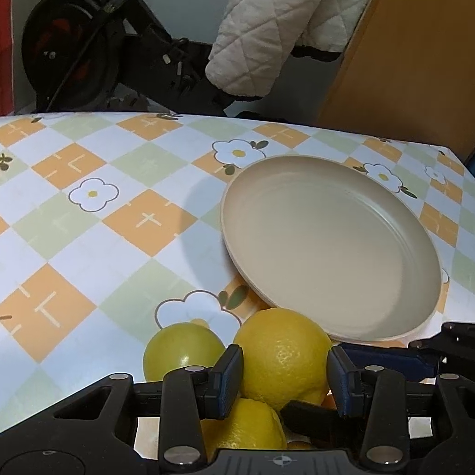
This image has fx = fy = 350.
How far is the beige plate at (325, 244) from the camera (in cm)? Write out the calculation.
True span ≈ 19.3 cm
Edges: (225, 190), (437, 302)
Span in pixels = sqrt((437 - 225)^2 + (302 - 190)^2) = 240 px
Distance from the camera = focal length * true span / span in pixels = 350 * 19.3 / 240 = 28.1 cm
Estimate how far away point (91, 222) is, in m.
0.236
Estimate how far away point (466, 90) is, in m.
0.505
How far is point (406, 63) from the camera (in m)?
0.496
